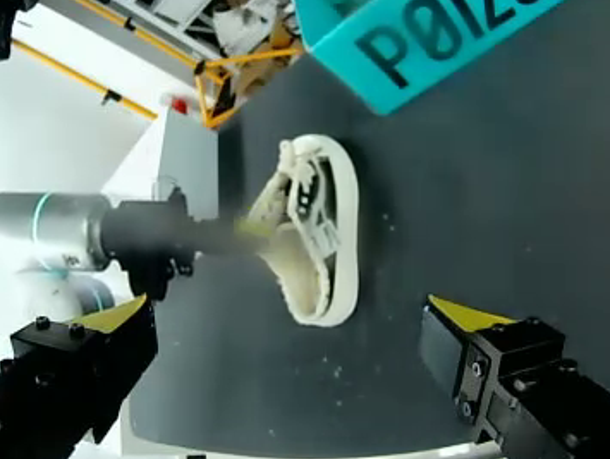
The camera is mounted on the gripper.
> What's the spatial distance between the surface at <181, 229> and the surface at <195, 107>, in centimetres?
About 234.8 centimetres, straight-line.
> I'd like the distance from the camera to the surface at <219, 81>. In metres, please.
It's 2.409 metres away.
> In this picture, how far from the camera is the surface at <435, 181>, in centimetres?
39.1 centimetres from the camera.
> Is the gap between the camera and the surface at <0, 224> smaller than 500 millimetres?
Yes
